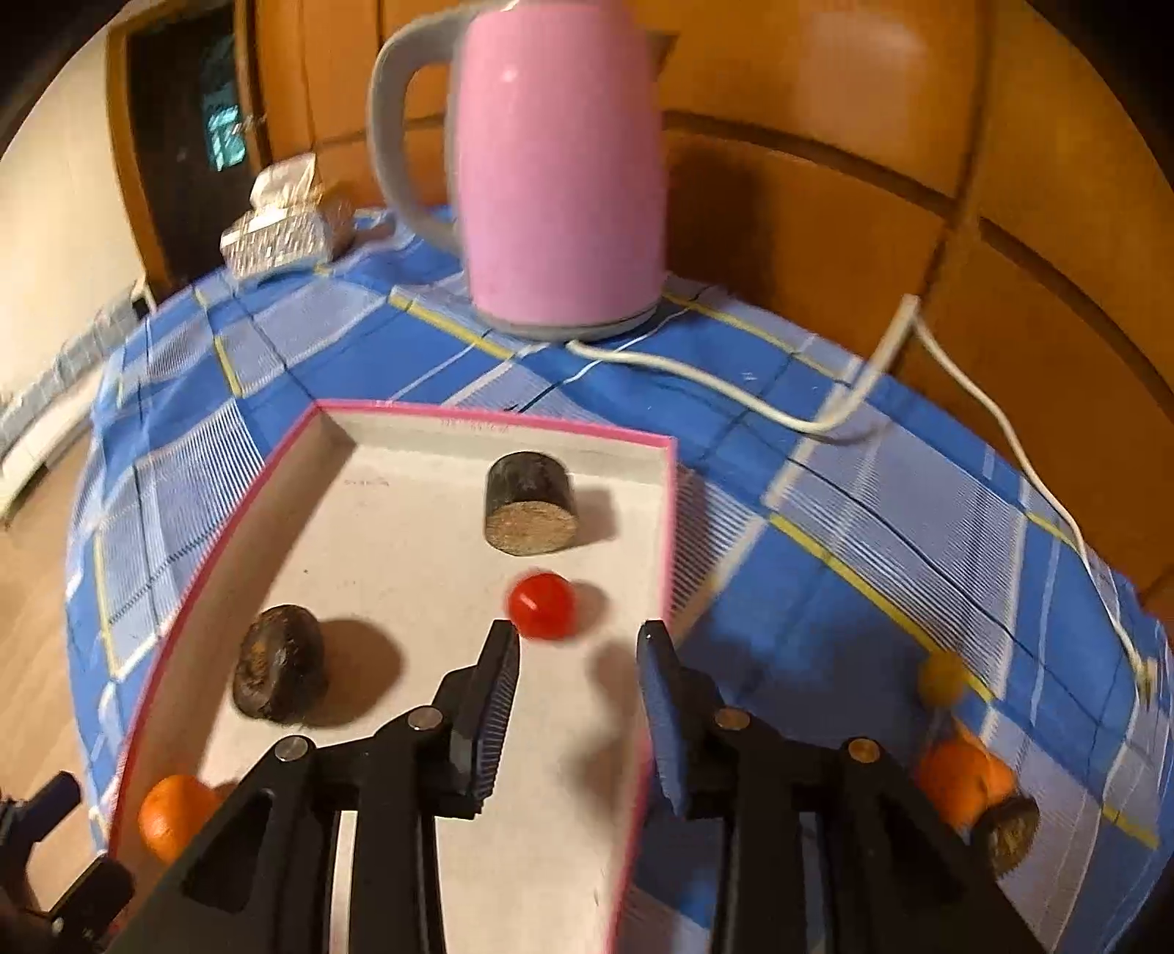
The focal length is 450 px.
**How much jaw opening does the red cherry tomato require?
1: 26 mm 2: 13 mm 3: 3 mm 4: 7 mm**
1

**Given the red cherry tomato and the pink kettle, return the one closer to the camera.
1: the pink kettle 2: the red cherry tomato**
2

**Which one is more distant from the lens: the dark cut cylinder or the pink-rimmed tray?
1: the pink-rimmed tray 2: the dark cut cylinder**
1

